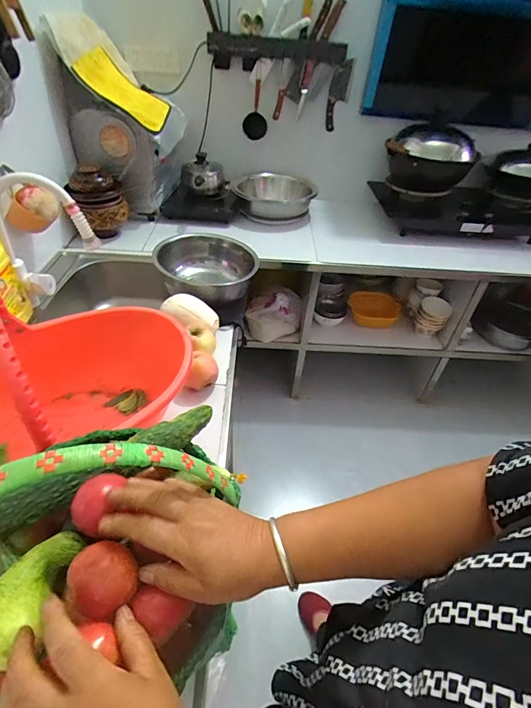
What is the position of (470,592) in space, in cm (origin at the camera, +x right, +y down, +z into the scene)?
(11.0, 12.8, 19.9)

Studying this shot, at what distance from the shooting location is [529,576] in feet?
0.60

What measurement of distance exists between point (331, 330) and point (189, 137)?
979 millimetres

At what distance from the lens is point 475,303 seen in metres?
1.47

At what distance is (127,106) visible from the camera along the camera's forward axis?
125.0cm

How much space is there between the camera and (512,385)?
1718 millimetres

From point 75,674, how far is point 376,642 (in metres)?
0.21

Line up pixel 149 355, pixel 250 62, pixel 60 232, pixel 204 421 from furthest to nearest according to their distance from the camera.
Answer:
pixel 250 62 → pixel 60 232 → pixel 149 355 → pixel 204 421

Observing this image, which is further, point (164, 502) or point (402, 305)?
point (402, 305)

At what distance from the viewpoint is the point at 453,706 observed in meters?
0.17

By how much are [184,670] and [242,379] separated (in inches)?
54.92

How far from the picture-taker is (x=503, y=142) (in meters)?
1.45

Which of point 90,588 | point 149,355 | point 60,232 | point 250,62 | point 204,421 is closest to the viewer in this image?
point 90,588

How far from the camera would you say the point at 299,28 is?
141.6cm

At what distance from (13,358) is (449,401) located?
1.81 meters

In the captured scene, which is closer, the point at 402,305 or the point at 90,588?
the point at 90,588

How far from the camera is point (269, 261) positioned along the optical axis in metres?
1.31

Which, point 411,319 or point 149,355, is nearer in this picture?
point 149,355

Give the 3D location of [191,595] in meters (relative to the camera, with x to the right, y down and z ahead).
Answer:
(-0.059, 0.193, 0.297)

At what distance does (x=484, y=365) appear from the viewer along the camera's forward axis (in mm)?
1622

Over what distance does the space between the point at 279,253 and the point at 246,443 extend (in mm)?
811

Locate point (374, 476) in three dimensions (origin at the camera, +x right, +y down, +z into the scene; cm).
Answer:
(45.8, 51.3, 155.5)

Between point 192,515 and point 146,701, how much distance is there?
11.8 cm
